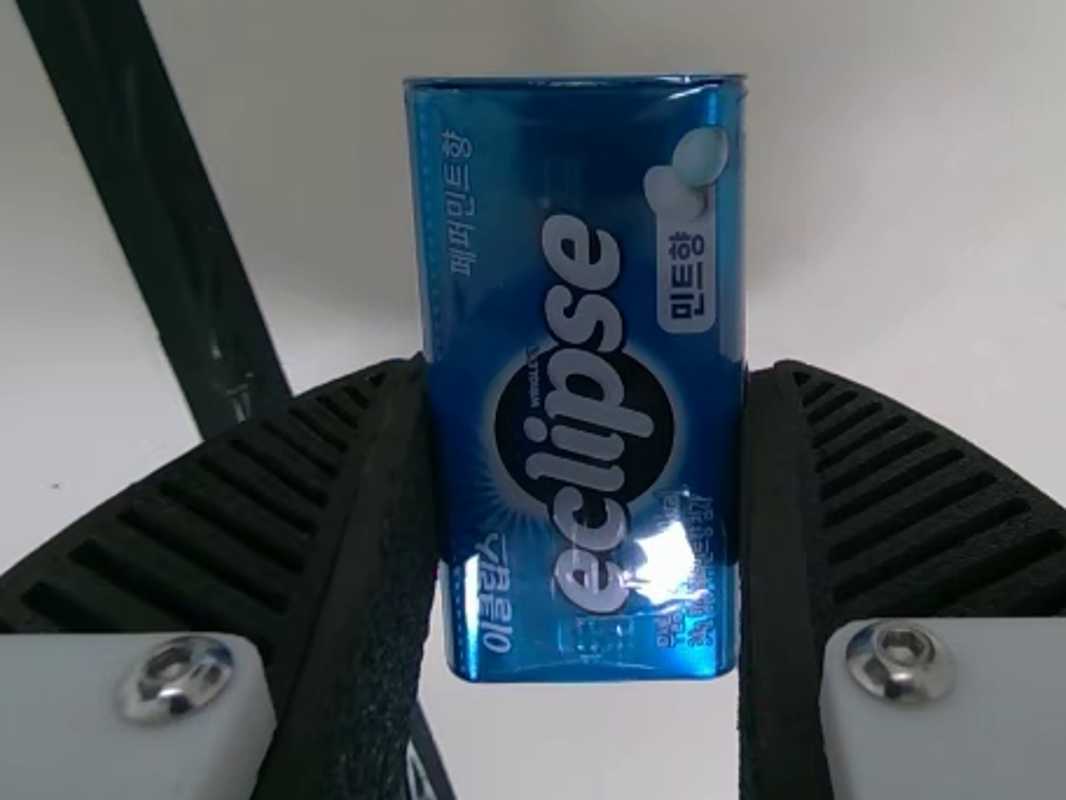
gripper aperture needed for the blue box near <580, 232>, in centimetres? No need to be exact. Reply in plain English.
The width across the blue box near <580, 232> works out to 4cm.
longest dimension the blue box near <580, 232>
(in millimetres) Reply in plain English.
From one end to the other, the blue box near <580, 232> is roughly 72mm.
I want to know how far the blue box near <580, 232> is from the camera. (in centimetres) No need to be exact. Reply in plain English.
Measured from the camera, the blue box near <580, 232> is 10cm away.
